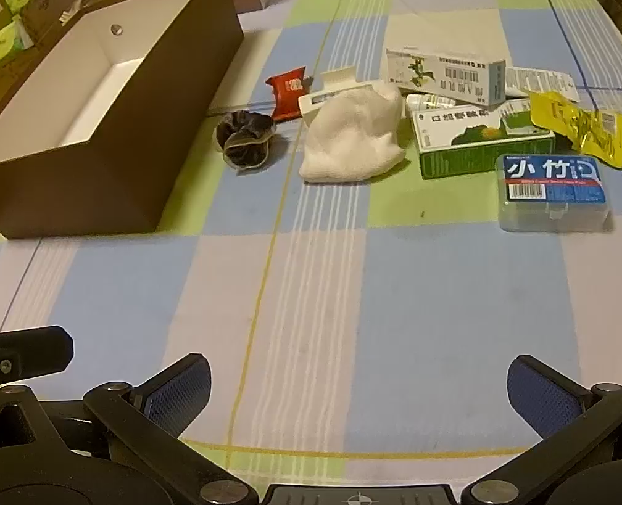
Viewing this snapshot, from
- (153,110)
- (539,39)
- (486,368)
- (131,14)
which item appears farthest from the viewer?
(131,14)

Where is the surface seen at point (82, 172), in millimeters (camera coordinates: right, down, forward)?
(-192, -65, 348)

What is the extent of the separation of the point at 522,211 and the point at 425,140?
0.10 meters

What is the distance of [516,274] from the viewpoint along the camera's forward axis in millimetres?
297

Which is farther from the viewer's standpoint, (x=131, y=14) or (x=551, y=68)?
(x=131, y=14)

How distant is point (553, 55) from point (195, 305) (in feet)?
1.46

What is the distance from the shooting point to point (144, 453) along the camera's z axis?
0.07 metres

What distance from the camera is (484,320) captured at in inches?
11.19

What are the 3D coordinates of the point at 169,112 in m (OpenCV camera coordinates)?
(-0.141, -0.136, 0.426)

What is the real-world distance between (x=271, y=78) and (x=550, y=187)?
1.015 feet

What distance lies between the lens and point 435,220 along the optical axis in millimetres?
341

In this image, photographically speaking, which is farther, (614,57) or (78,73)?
(78,73)

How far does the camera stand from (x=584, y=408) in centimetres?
8.3

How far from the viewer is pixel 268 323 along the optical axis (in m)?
0.33

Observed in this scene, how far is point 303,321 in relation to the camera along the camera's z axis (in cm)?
32.0

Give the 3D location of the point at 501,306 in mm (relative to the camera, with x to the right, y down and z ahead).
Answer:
(126, 36, 287)

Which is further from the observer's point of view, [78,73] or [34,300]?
[78,73]

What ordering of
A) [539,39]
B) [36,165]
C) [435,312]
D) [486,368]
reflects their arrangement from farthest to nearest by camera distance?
[539,39] → [36,165] → [435,312] → [486,368]

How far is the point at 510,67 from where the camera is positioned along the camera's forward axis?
0.41 metres

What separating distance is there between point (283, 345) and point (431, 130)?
8.07 inches

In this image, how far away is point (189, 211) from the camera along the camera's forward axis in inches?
16.31

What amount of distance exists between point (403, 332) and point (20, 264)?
41.5 cm

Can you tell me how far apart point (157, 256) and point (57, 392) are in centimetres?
15.0
